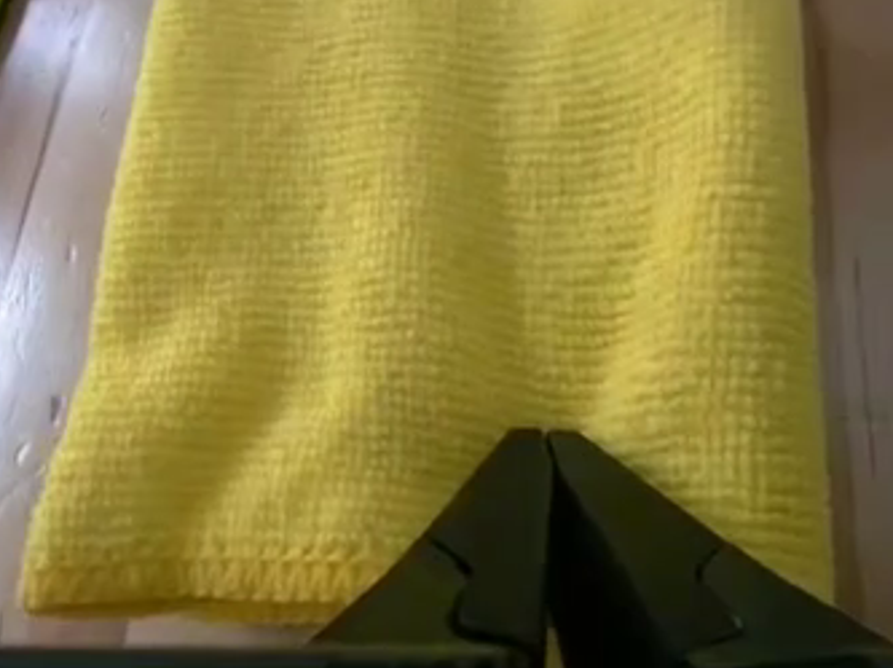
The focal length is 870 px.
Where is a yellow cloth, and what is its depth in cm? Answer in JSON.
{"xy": [459, 224], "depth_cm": 11.7}
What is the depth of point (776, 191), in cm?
10.3
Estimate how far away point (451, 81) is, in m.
0.126
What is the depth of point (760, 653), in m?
0.056
